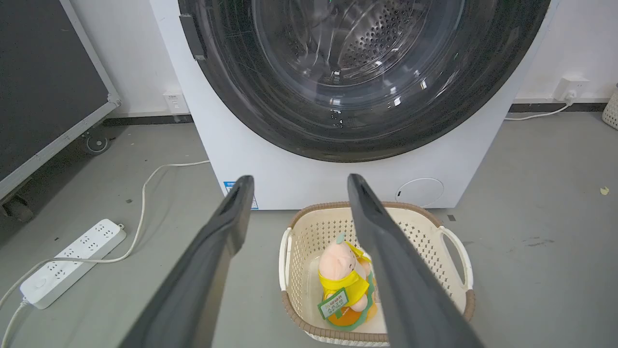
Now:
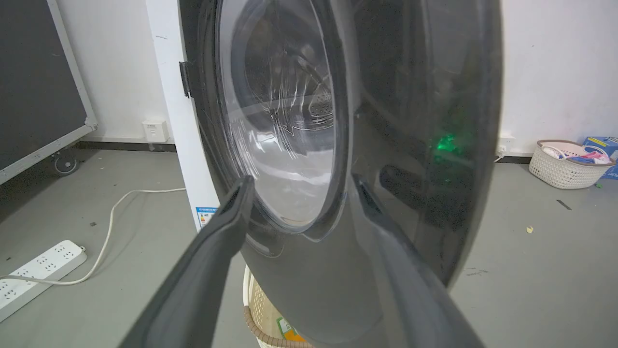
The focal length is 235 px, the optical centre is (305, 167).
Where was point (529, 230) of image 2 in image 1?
[603, 191]
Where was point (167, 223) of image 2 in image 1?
[198, 196]
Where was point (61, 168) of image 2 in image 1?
[93, 147]
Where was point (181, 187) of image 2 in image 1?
[206, 160]
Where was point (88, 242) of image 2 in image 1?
[126, 220]
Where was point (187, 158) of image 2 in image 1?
[206, 130]
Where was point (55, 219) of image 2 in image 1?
[94, 198]
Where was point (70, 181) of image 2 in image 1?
[104, 160]
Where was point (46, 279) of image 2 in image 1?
[90, 258]
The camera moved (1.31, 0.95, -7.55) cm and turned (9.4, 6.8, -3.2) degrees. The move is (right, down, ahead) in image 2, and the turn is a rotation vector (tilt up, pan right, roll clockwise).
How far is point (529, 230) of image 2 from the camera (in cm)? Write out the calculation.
Same point in image 1: (603, 191)
Lens distortion: too large to triangulate
Depth ≈ 79.5 cm
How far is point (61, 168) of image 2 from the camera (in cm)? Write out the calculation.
Same point in image 1: (93, 147)
Lens distortion: too large to triangulate
Depth ≈ 91.9 cm
